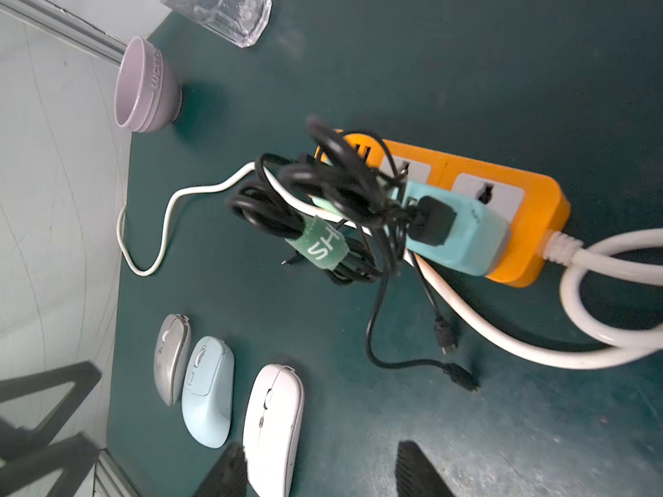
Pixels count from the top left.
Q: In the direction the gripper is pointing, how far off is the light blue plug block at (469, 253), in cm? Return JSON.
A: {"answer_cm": 5.4}
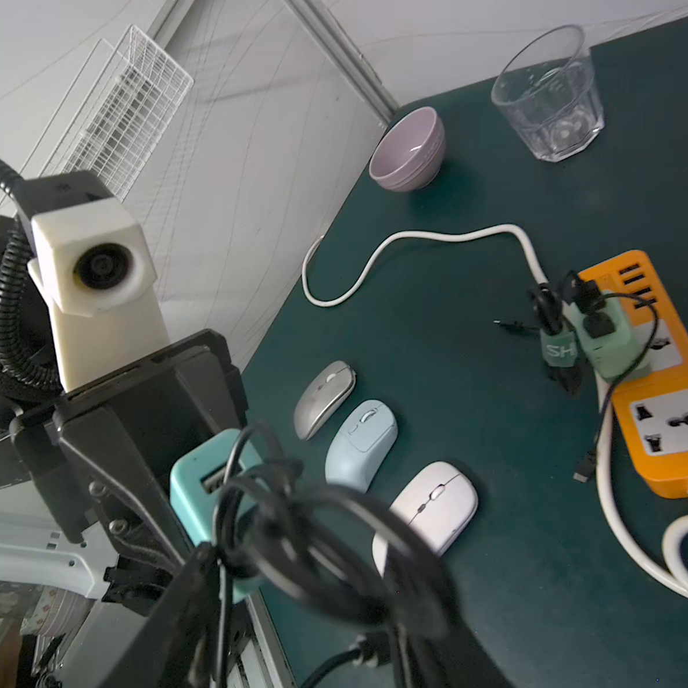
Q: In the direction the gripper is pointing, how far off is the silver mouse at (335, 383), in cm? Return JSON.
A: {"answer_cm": 36.4}
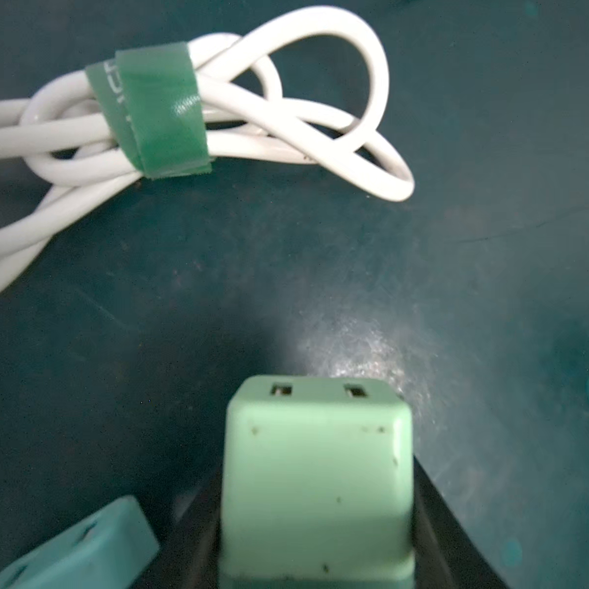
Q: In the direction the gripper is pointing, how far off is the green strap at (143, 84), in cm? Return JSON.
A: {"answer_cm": 4.0}
